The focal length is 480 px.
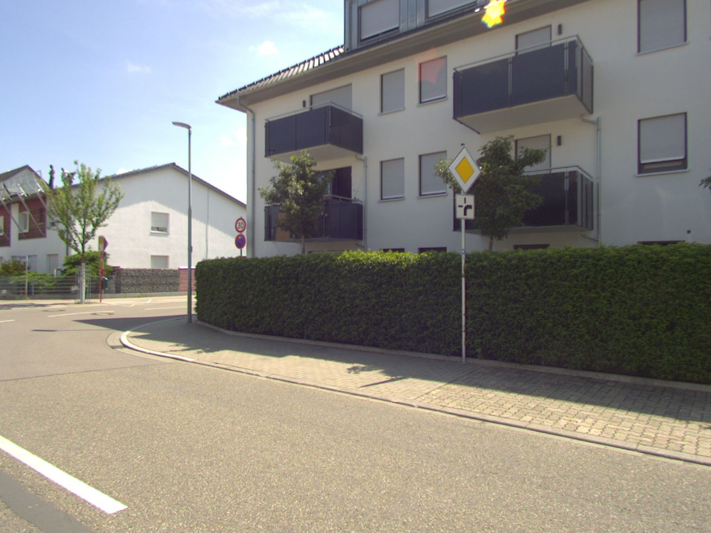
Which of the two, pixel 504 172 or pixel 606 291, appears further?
pixel 504 172

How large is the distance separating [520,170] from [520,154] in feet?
0.97

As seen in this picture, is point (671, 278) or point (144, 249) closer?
point (671, 278)

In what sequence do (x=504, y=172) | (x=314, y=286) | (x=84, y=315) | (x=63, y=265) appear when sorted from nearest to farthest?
1. (x=504, y=172)
2. (x=314, y=286)
3. (x=84, y=315)
4. (x=63, y=265)

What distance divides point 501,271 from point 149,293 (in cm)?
2532

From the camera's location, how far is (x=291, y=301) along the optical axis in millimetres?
10846

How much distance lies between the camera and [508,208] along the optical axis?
28.5 feet

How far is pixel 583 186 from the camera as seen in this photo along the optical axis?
10.9m

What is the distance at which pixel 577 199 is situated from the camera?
10597 mm

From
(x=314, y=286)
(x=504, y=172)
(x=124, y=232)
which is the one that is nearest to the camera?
(x=504, y=172)

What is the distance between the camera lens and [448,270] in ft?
28.6

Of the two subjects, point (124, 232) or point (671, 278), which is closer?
point (671, 278)

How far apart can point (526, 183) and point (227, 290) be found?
747cm

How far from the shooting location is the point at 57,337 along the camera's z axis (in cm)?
1157

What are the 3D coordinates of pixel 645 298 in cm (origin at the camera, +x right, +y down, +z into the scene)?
(407, 44, 704)

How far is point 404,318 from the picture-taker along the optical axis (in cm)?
924

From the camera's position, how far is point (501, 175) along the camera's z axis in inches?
352

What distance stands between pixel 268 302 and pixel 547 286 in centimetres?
623

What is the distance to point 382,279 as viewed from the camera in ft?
31.1

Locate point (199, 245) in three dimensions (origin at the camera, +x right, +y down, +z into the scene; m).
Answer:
(-11.46, -1.48, 34.79)

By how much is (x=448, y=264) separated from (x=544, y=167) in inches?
155

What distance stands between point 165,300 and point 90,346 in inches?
697

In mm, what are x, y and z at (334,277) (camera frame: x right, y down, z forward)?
(-446, 221, 10128)
